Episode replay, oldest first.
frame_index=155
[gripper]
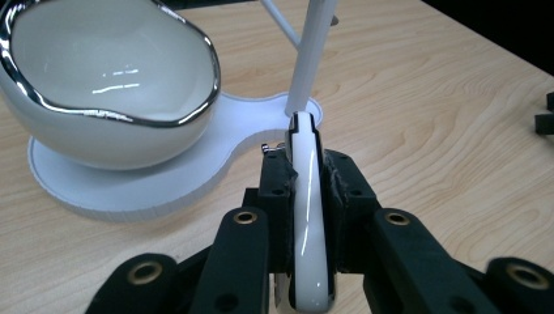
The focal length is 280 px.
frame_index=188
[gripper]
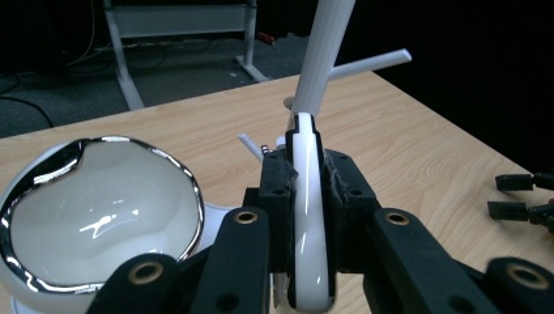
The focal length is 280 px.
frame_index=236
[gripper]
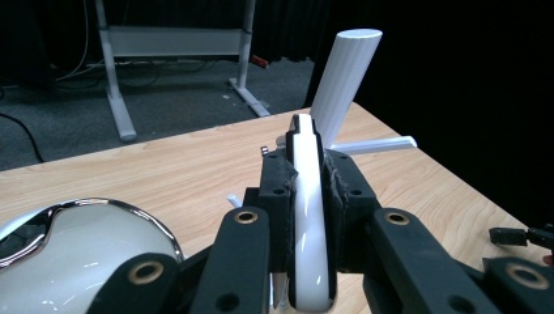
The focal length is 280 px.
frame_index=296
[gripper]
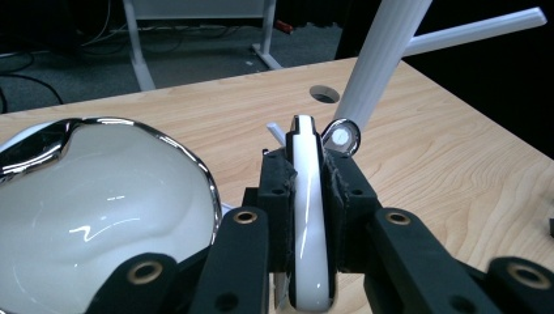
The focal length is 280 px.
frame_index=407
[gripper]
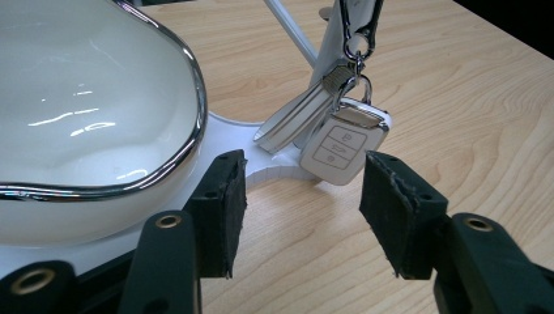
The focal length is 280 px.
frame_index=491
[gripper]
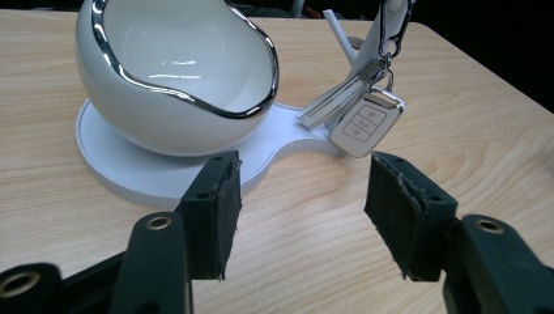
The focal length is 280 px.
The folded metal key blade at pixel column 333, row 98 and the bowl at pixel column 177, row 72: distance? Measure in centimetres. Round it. 14 centimeters
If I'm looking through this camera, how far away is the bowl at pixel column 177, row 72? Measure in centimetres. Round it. 24 centimeters
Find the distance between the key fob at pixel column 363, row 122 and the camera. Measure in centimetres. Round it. 24 centimeters
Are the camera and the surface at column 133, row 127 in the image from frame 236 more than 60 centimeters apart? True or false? true
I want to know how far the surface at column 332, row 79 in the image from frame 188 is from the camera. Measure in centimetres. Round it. 18 centimeters
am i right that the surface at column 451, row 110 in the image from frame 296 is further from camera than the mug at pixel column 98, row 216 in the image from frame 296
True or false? true
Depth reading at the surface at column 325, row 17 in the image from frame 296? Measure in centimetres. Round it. 238 centimeters
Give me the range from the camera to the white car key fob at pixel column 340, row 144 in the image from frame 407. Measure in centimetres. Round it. 17 centimeters
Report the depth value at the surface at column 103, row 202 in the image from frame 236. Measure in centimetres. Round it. 21 centimeters
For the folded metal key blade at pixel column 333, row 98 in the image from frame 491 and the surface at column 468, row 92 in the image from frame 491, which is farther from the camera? the surface at column 468, row 92 in the image from frame 491
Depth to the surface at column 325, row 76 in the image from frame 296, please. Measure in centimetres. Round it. 49 centimeters
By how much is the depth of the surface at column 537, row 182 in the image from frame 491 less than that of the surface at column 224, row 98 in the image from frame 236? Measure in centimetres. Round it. 144 centimeters
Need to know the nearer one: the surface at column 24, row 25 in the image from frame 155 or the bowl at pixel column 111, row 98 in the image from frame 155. the surface at column 24, row 25 in the image from frame 155
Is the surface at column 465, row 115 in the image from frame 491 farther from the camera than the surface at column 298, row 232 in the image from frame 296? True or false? true
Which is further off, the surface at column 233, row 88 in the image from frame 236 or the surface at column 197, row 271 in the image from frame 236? the surface at column 233, row 88 in the image from frame 236
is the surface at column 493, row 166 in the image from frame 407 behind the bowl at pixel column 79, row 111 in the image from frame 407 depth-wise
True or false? true
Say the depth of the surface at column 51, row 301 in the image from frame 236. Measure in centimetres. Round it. 22 centimeters
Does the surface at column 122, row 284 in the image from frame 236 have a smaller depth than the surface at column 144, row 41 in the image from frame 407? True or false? true
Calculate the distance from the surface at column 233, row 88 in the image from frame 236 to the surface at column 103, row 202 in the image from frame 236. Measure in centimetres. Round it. 176 centimeters
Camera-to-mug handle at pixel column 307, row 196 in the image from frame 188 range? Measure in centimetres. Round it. 9 centimeters
